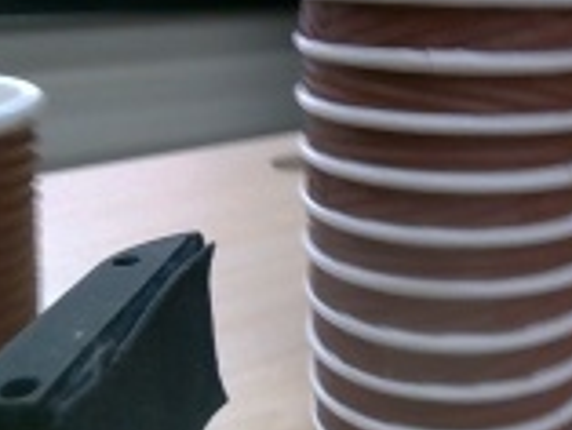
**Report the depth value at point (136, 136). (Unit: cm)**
about 167.1 centimetres

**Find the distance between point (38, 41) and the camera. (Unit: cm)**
about 152.6 centimetres

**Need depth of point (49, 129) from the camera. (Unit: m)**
about 1.577 metres

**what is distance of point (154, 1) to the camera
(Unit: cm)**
about 157.3 centimetres

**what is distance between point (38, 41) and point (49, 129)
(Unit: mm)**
about 159 millimetres

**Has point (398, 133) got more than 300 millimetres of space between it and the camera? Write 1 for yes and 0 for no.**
0

